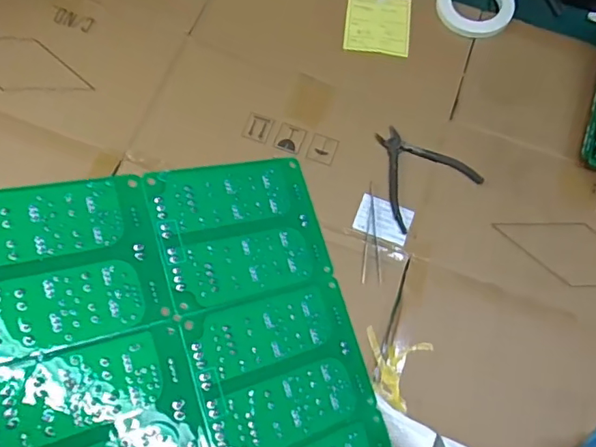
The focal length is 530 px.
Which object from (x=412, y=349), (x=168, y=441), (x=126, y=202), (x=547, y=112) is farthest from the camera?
(x=547, y=112)

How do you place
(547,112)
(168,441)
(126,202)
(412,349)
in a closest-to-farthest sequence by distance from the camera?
(168,441), (126,202), (412,349), (547,112)

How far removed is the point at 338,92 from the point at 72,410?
0.59m

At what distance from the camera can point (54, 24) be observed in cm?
75.5

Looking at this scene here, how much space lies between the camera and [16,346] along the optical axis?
8.09 inches

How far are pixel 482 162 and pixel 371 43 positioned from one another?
0.23 m

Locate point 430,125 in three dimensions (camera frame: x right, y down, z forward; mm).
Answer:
(182, -135, 711)

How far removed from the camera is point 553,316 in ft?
2.10

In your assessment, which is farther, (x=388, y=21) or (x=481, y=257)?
(x=388, y=21)

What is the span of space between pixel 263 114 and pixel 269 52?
0.10 meters

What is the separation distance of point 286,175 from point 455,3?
2.034ft

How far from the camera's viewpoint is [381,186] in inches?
27.00

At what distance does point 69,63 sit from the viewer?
2.440ft

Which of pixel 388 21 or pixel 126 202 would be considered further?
pixel 388 21

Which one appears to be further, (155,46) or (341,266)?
(155,46)

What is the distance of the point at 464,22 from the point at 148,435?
0.72 meters

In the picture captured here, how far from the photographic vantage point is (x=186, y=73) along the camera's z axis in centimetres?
73.6

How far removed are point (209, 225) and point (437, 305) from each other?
1.491ft

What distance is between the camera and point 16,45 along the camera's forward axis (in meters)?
0.74

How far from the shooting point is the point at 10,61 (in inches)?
29.04

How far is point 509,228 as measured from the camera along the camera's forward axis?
66.6 cm

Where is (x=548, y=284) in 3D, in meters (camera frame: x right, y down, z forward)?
(0.314, 0.076, 0.651)

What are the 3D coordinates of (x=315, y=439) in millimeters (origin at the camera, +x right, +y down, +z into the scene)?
(8, 101, 248)
